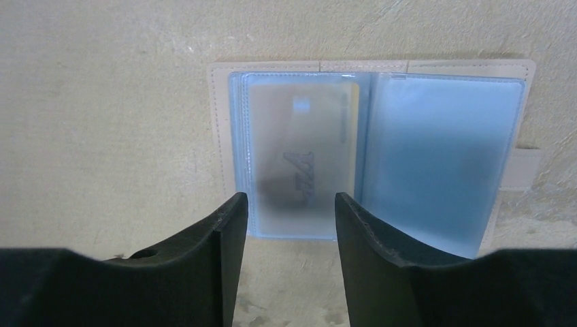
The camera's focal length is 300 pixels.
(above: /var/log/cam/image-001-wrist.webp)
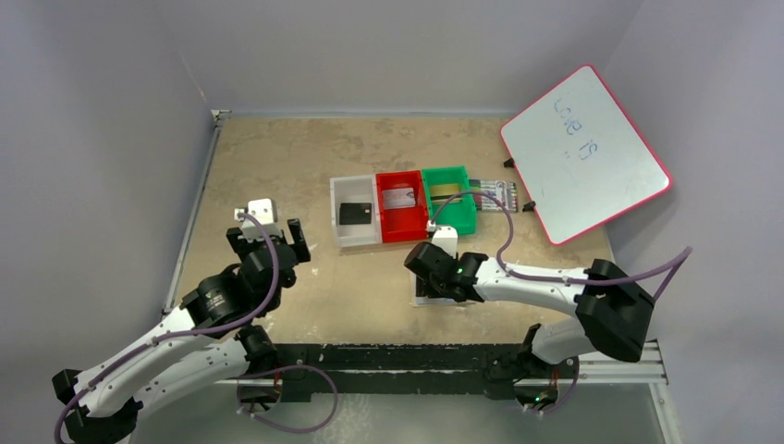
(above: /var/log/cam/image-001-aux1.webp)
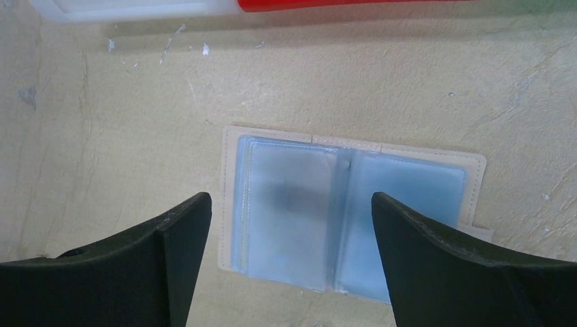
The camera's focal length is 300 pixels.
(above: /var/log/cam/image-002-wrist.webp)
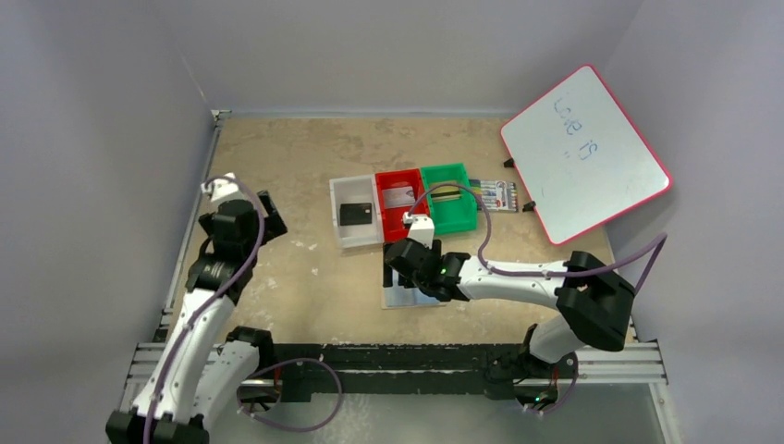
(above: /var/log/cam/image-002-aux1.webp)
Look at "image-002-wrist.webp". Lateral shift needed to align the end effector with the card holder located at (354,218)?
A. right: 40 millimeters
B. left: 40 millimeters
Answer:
A
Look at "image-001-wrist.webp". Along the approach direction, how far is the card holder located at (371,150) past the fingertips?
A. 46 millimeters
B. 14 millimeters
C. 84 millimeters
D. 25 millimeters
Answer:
D
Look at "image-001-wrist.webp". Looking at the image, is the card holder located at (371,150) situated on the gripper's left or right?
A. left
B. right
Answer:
B
